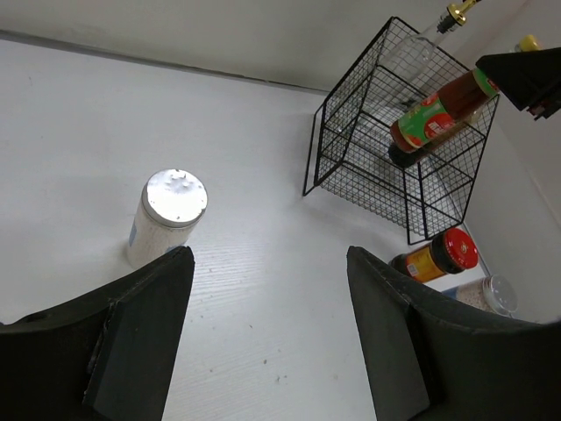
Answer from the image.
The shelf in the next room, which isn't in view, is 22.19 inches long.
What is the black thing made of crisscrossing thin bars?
It is a black wire basket or rack.

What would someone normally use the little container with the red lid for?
A small lidded container like that is normally used to store something, such as food or seasoning.

Taking depth into account, what's the distance between the shaker at pixel (166, 215) and the spot at (330, 70), in centimeters? Answer in a sentence.
In the real scene, the shaker at pixel (166, 215) and the spot at (330, 70) are separated by 58.7 centimetres, point to point.

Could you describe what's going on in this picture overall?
A pale tabletop holds a few small containers, with a wire holder containing bottles toward the upper right. Two dark gripper fingers reach in from the bottom of the view, and another dark gripper-like part is at the right edge beside a reddish-brown bottle.

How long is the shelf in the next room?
22.19 inches

